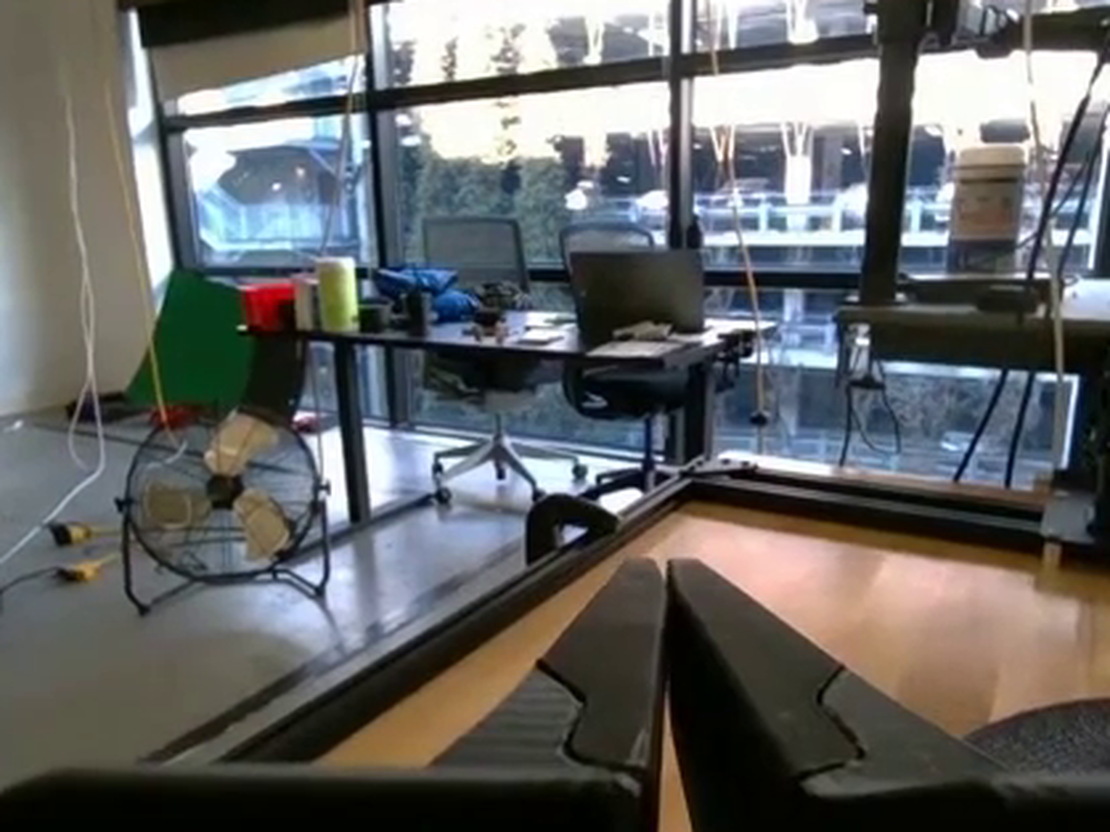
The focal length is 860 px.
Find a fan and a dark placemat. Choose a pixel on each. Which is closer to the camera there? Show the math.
Fan: pixel (221, 504), depth: about 235.9 cm
Dark placemat: pixel (1068, 737), depth: about 42.4 cm
Comparison: 42.4 < 235.9
Closer: dark placemat
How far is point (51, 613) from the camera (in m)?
2.333
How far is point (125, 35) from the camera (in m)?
4.063
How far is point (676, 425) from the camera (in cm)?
269.3
